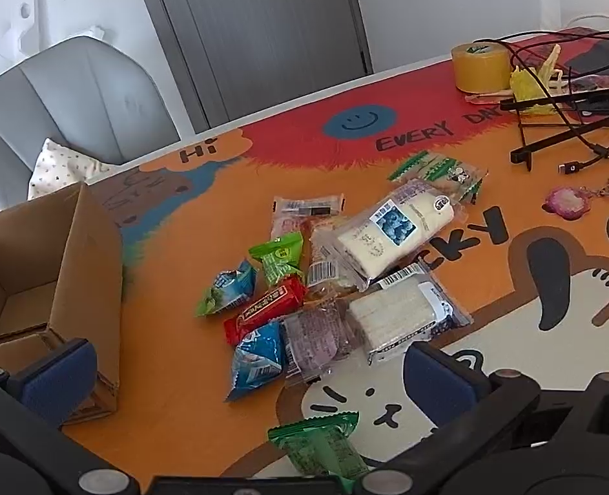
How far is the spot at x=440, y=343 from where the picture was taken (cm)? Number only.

32.7

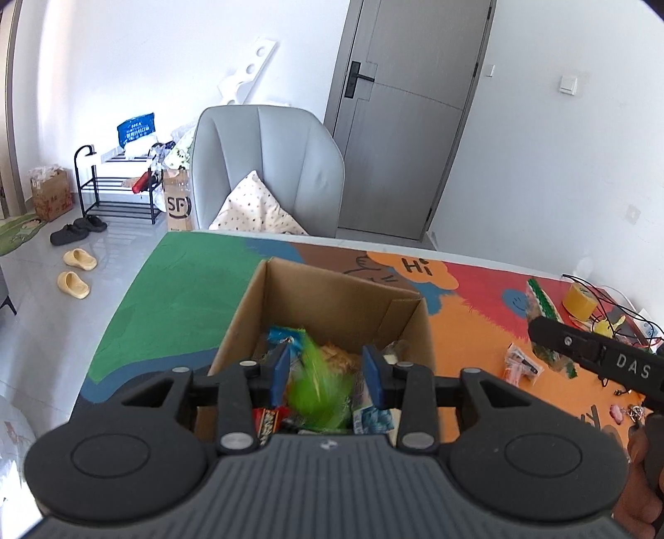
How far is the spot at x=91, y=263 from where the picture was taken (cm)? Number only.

137.0

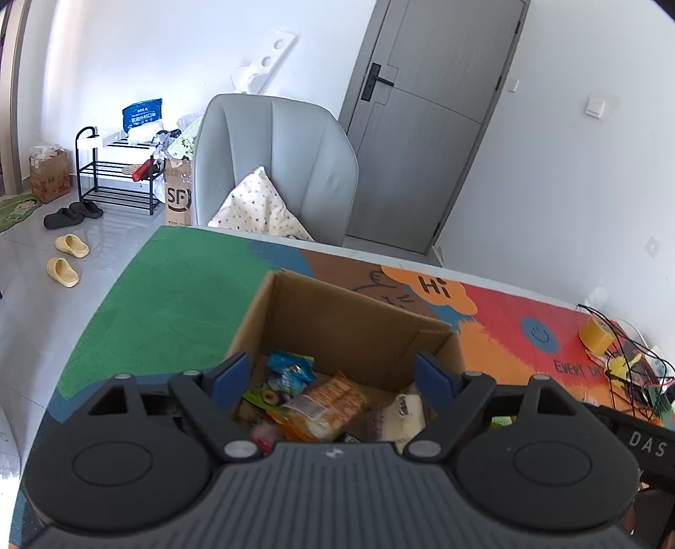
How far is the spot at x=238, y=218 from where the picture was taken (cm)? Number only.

71.7

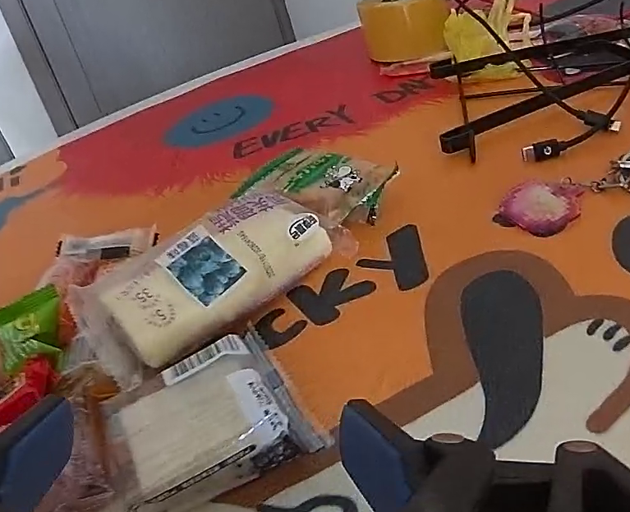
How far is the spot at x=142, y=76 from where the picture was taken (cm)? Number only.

195.7

